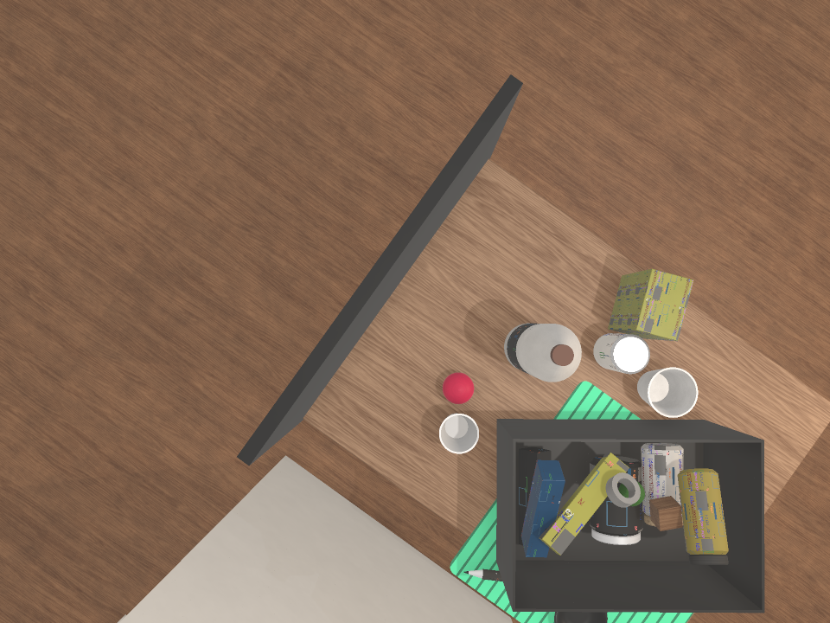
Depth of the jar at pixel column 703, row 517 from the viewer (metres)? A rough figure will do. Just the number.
1.1
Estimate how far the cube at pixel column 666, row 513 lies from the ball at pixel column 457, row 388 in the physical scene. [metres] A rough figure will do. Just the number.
0.4
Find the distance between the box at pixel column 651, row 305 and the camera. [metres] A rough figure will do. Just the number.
1.1
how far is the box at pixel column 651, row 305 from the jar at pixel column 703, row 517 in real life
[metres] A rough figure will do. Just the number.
0.3
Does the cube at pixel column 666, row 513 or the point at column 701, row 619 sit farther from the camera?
point at column 701, row 619
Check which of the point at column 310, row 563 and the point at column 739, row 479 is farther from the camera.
point at column 310, row 563
